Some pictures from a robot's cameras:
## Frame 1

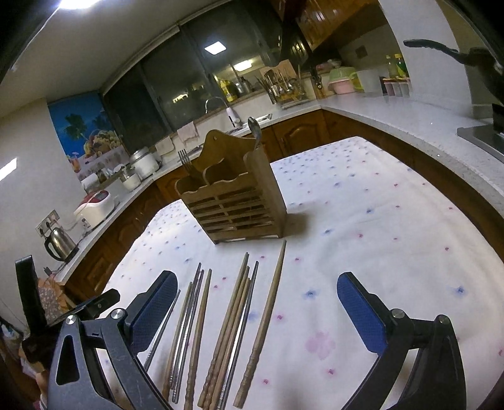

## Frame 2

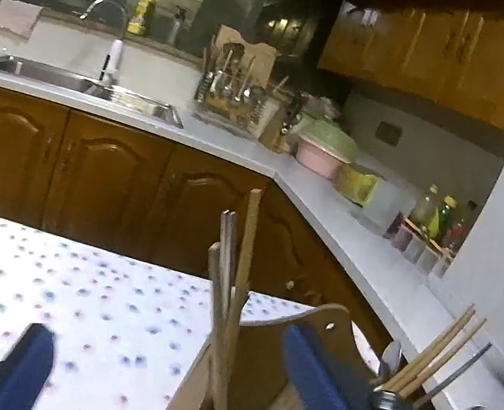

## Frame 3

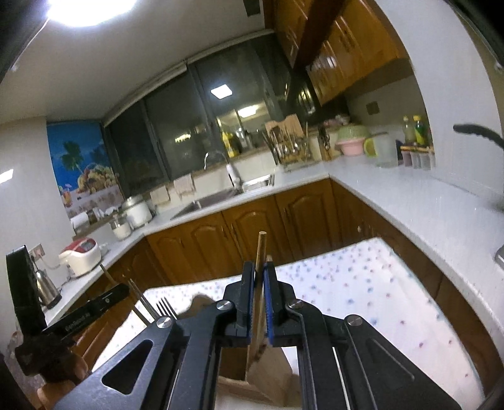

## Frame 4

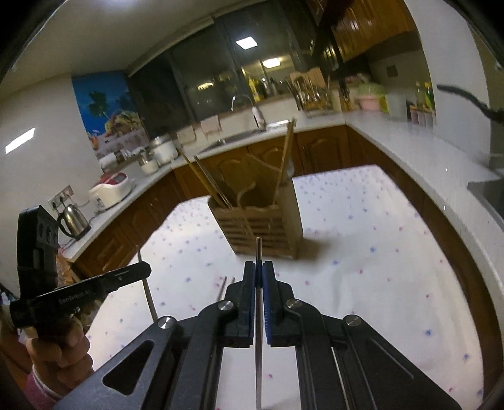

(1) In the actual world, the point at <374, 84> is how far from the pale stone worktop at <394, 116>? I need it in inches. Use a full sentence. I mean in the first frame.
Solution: The straight-line distance between the point at <374, 84> and the pale stone worktop at <394, 116> is 21.9 inches.
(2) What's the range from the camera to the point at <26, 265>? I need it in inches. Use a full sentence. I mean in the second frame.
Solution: The photo places the point at <26, 265> at a depth of 14.4 inches.
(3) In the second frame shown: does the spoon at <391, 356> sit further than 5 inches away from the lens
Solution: Yes.
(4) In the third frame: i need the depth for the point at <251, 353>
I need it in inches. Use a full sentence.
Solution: Judging by eye, the point at <251, 353> is 5.9 inches from the camera.
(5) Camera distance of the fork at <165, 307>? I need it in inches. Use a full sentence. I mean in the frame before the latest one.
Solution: Seen from the camera, the fork at <165, 307> lies at a depth of 8.4 inches.
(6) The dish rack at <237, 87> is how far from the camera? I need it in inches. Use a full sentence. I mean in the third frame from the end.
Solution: In camera coordinates, the dish rack at <237, 87> has a depth of 57.2 inches.
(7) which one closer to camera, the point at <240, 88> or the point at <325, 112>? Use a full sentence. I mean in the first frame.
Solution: Of the point at <240, 88> and the point at <325, 112>, the one in front from the camera's view is the point at <325, 112>.
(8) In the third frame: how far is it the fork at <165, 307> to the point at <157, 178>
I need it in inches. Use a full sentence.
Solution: The segment joining the fork at <165, 307> and the point at <157, 178> has a length of 80.5 inches.
